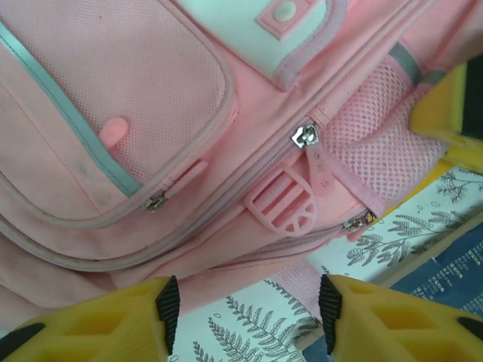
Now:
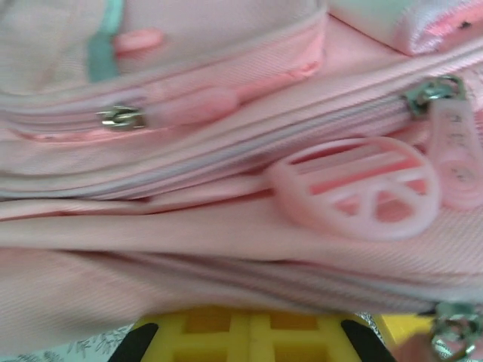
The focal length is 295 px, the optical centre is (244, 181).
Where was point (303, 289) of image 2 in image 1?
moved
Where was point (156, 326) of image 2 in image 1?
on the gripper
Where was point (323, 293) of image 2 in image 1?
moved
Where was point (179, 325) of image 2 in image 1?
on the gripper
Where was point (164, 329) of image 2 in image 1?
on the gripper
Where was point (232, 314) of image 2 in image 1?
on the gripper
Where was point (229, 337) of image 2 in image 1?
on the gripper
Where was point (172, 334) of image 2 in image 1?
on the gripper
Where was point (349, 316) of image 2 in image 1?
on the gripper
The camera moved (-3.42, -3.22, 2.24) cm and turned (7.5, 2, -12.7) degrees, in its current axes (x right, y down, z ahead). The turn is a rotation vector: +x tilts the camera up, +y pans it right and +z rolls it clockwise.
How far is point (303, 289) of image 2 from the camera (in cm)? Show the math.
Match in image 1: it moved, so can't triangulate
Depth ≈ 6.6 cm
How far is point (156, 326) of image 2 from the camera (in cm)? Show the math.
Match in image 1: it moves with the camera, so can't triangulate
Depth ≈ 6.2 cm
